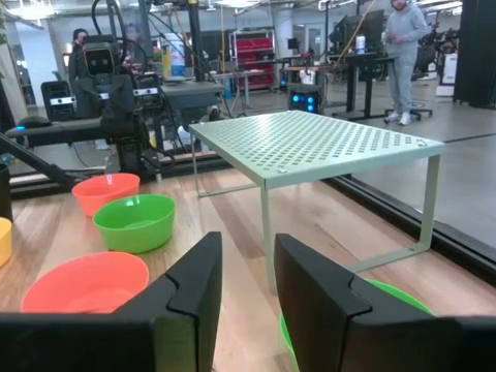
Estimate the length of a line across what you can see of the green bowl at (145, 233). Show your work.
Real size ~ 9.7 cm
Edges: (100, 231), (173, 217)
Size in the image = sqrt((173 - 100)**2 + (231 - 217)**2) = 74 px
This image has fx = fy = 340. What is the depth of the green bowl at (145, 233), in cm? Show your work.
Distance from the camera = focal length * real size / size in the image = 340 * 9.7 / 74 = 44.6 cm
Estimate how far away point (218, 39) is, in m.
3.952
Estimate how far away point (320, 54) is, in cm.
408.9
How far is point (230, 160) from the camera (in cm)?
38.5
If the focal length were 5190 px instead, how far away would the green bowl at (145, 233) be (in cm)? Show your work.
Distance from the camera = focal length * real size / size in the image = 5190 * 9.7 / 74 = 680.3 cm
